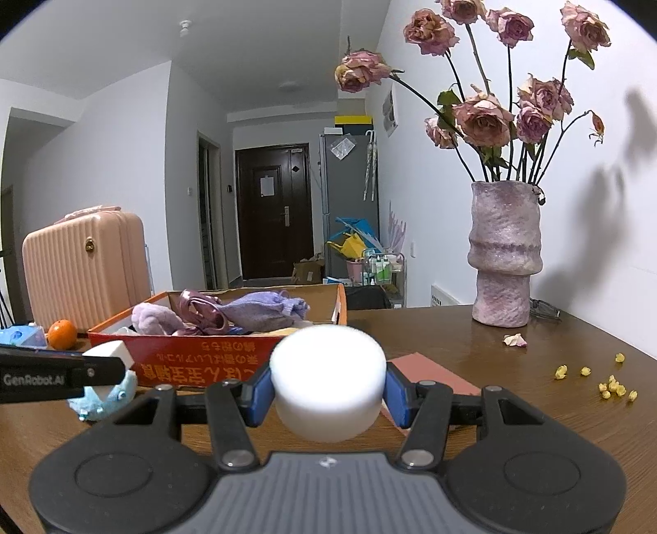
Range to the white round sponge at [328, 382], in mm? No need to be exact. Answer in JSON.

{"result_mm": 118}

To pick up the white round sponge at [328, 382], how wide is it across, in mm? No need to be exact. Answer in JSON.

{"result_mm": 46}

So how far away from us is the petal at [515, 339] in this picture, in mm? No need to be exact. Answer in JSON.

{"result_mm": 377}

